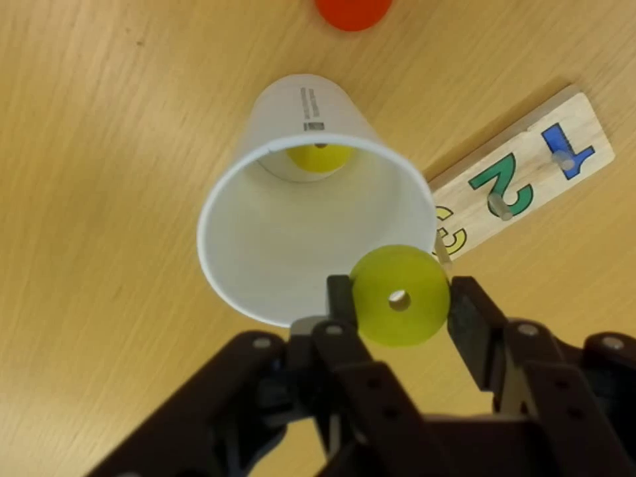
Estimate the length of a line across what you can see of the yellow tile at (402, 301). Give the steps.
Actual size ~ 3.6 cm
Endpoints: (394, 245), (409, 346)
Apparent size = sqrt((409 - 394)**2 + (346 - 245)**2) = 102 px
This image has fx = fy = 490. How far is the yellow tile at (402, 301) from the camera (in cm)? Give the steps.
Depth = focal length * actual size / apparent size = 490 * 3.6 / 102 = 17.3 cm
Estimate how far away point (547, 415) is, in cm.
8.8
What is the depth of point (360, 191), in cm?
24.1
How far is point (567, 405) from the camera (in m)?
0.09
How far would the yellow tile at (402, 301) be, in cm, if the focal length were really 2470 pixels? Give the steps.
Depth = focal length * actual size / apparent size = 2470 * 3.6 / 102 = 87.2 cm
